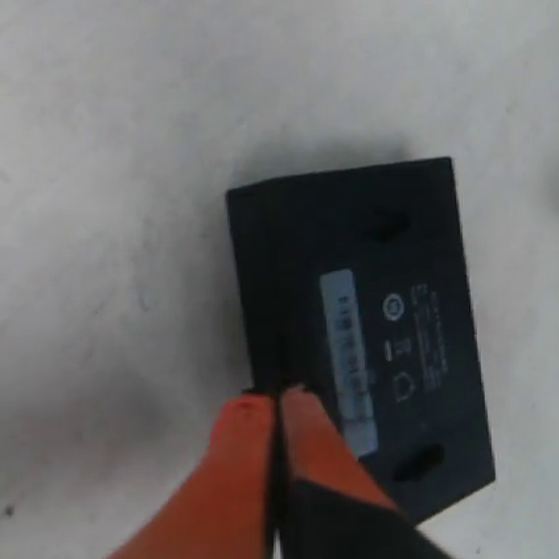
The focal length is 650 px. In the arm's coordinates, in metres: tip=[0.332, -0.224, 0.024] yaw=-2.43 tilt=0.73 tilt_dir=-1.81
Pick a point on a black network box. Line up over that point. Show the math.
Black network box: pixel (350, 255)
Spot straight below the gripper: (199, 410)
Offset right in the picture: about 0.020 m
Offset up in the picture: about 0.034 m
Picture right, in the arm's axes = (cos(yaw), sin(yaw)) = (cos(-2.43), sin(-2.43)) = (-0.757, -0.653)
Picture up, in the arm's axes = (-sin(yaw), cos(yaw)) = (0.653, -0.757)
Move = offset right * picture right + offset up * picture up = 0.020 * (-0.757, -0.653) + 0.034 * (0.653, -0.757) = (0.007, -0.039) m
New position = tip + move = (0.332, -0.224) + (0.007, -0.039) = (0.339, -0.263) m
Length of the move = sqrt(0.007^2 + (-0.039)^2) = 0.040 m
Already lined up (within 0.02 m)? 0.040 >= 0.02, so no
